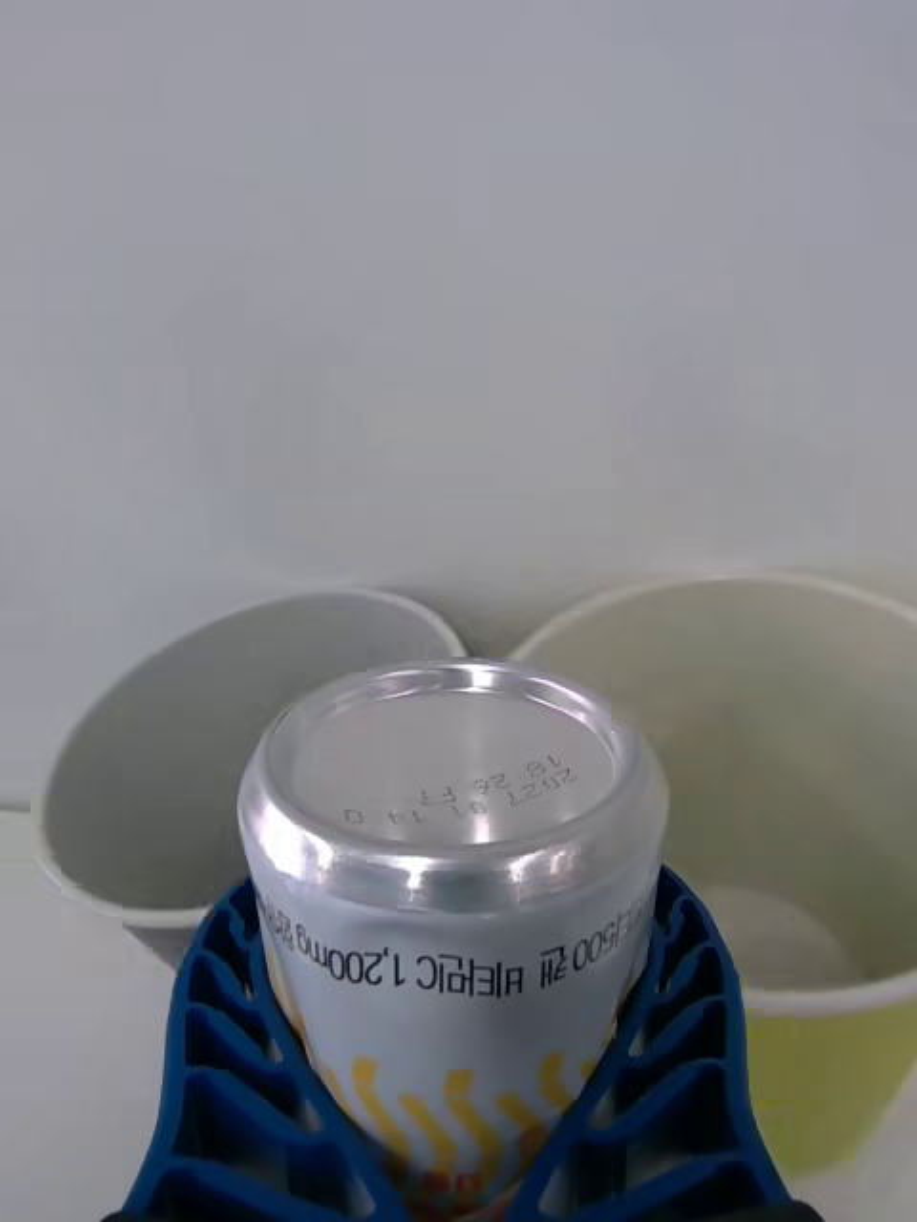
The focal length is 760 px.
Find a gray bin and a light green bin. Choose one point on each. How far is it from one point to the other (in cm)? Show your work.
Gray bin: pixel (182, 776), depth ≈ 40.0 cm
Light green bin: pixel (822, 762), depth ≈ 36.0 cm
Gap in the image plane ≈ 32.3 cm
Depth gap = 40.0 - 36.0 = 4.0 cm
Total distance = √(gap in the image plane² + depth gap²) = √(32.3² + 4.0²) = 32.5 cm
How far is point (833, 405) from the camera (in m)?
0.293
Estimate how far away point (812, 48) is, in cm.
22.3
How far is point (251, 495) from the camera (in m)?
0.383
